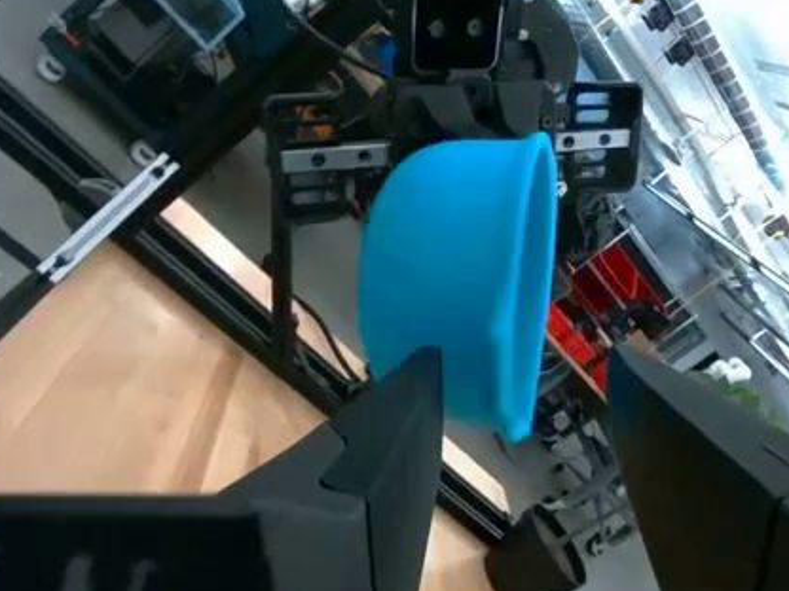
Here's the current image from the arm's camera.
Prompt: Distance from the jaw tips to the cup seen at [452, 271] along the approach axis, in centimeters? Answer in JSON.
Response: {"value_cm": 1.2}

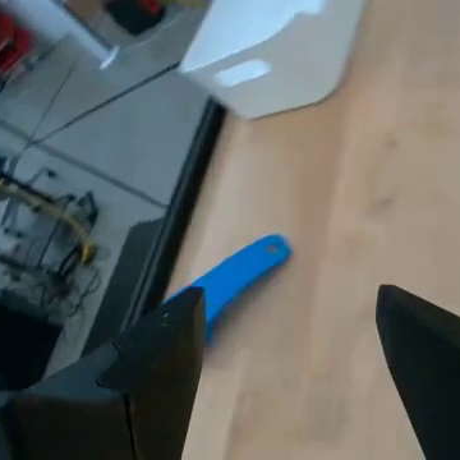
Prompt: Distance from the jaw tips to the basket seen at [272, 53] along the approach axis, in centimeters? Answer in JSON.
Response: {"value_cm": 27.0}

